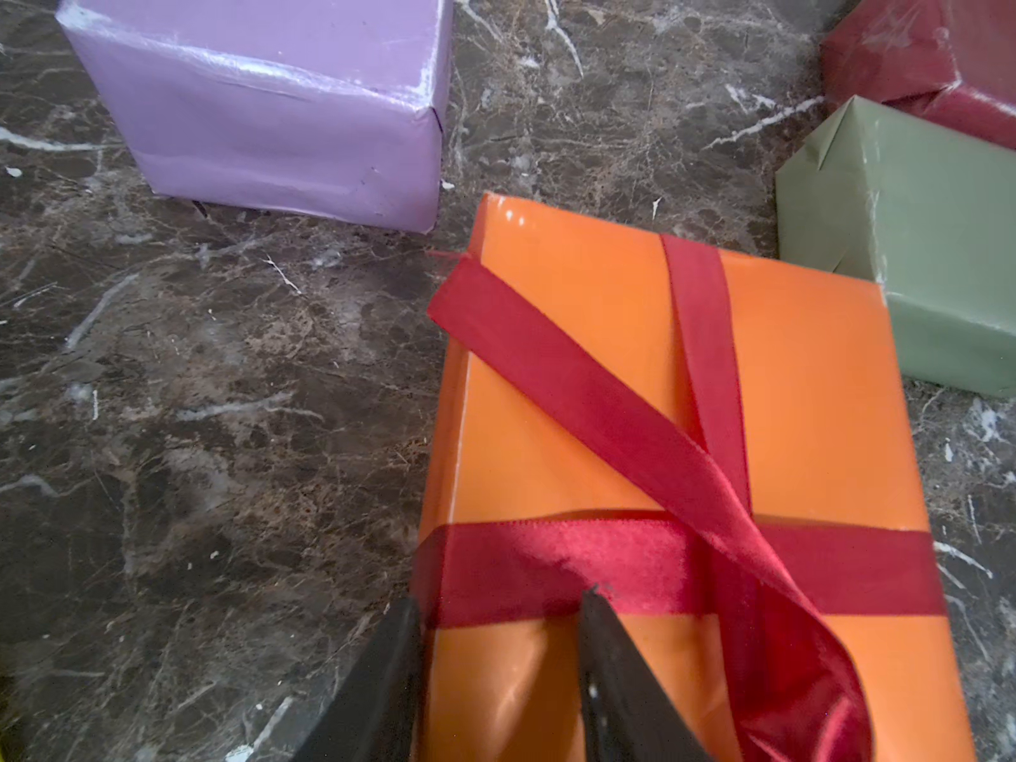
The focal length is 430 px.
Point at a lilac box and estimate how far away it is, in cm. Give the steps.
Position in the image: (274, 104)
Opposite edges: (112, 115), (439, 115)
Size in pixels = 439 − 112 = 327 px
Actual size ≈ 13.1 cm
Distance from the camera = focal length × actual size / size in pixels = 430 × 13.1 / 327 = 17.2 cm
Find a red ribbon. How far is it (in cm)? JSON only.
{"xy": [507, 569], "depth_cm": 9.3}
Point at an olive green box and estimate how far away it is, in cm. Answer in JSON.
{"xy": [914, 207], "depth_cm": 23.3}
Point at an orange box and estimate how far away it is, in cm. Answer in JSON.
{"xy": [828, 435], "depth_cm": 11.9}
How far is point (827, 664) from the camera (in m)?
0.090
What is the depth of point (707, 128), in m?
0.310
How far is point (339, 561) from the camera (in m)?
0.185
